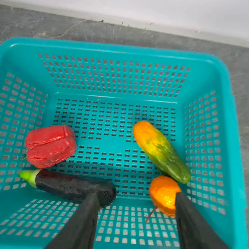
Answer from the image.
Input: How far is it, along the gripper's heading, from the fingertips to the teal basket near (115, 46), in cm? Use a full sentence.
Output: The fingertips would come level with the teal basket near (115, 46) after a forward move of 18.3 cm.
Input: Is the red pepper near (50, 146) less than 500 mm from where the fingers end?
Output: yes
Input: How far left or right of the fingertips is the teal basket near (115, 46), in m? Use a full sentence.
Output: The lateral shift required before the jaws line up with the teal basket near (115, 46) is 0.026 m left.
